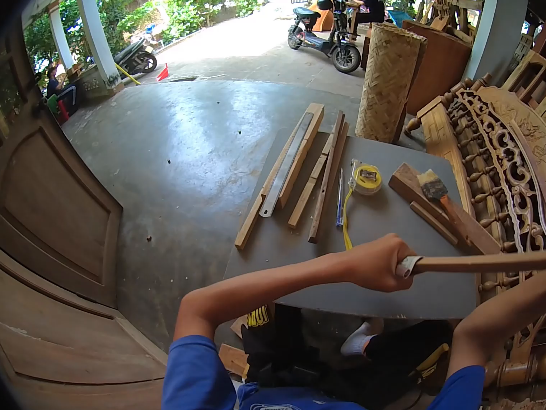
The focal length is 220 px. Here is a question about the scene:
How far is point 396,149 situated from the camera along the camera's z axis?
466 mm

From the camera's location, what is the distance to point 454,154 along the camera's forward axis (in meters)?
0.691

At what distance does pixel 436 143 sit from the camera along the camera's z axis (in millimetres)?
839

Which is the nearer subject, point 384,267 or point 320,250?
point 384,267

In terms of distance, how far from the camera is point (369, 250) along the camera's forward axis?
23.0 centimetres

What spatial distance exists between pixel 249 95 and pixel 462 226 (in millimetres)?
1722

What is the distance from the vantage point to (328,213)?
0.383 meters

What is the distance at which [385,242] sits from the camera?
0.748 feet

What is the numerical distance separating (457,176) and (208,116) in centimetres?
157.4

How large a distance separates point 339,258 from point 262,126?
1274mm

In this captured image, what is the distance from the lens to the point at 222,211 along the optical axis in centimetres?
101.1

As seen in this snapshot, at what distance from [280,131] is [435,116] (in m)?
1.033

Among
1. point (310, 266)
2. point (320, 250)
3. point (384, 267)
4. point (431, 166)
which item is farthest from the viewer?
point (431, 166)

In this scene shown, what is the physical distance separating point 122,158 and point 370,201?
5.552 feet

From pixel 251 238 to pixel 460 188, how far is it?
0.776 m

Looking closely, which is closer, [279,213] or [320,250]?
[320,250]

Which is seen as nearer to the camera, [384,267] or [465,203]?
[384,267]

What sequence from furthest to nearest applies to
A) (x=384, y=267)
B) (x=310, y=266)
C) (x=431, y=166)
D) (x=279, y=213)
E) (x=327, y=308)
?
(x=431, y=166) → (x=279, y=213) → (x=327, y=308) → (x=310, y=266) → (x=384, y=267)

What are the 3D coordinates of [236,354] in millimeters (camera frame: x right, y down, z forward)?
(-143, 525, 647)

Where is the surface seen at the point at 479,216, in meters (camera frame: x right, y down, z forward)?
(0.748, 0.034, 0.543)

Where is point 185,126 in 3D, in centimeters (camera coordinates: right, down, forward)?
(-64.5, -56.6, 144.5)

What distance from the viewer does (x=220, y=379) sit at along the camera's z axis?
6.60 inches

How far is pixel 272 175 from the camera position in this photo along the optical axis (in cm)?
40.0
